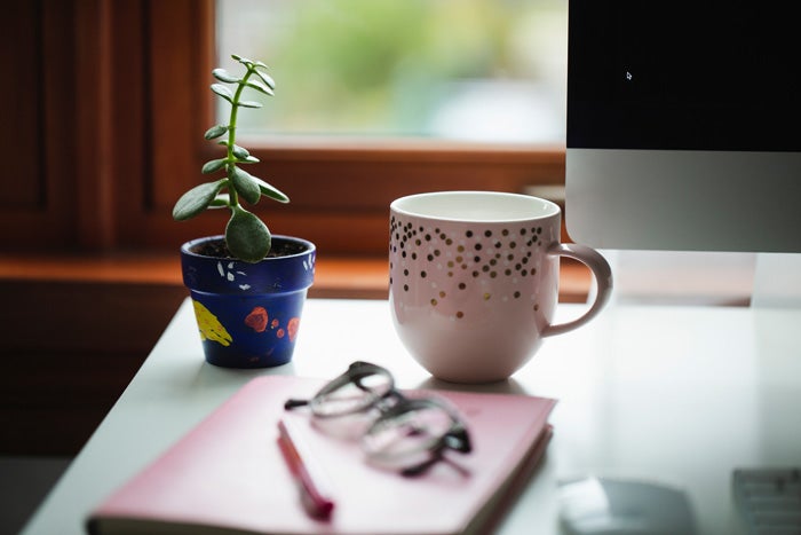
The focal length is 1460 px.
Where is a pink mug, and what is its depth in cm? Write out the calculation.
Pixel: (481, 281)
Endpoints: (389, 285), (611, 274)
Size in the image = √((611 − 389)² + (285 − 274)²) = 222 px
Real size ≈ 12.4 cm
Depth = focal length × real size ÷ size in the image = 1460 × 12.4 ÷ 222 = 81.5 cm
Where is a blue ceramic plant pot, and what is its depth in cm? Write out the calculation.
Pixel: (248, 300)
Endpoints: (231, 367), (272, 236)
Size in the image = √((272 − 231)² + (367 − 236)²) = 137 px
Real size ≈ 8.0 cm
Depth = focal length × real size ÷ size in the image = 1460 × 8.0 ÷ 137 = 85.3 cm
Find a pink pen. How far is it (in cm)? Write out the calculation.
Pixel: (304, 471)
Endpoints: (282, 419), (326, 516)
Size in the image = √((326 − 282)² + (516 − 419)²) = 107 px
Real size ≈ 4.9 cm
Depth = focal length × real size ÷ size in the image = 1460 × 4.9 ÷ 107 = 66.9 cm
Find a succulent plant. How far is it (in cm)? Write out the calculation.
Pixel: (235, 178)
Endpoints: (232, 253), (237, 56)
Size in the image = √((237 − 232)² + (253 − 56)²) = 197 px
Real size ≈ 11.4 cm
Depth = focal length × real size ÷ size in the image = 1460 × 11.4 ÷ 197 = 84.5 cm
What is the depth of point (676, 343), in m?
0.95
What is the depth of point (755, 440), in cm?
77.9
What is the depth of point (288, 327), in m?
0.87
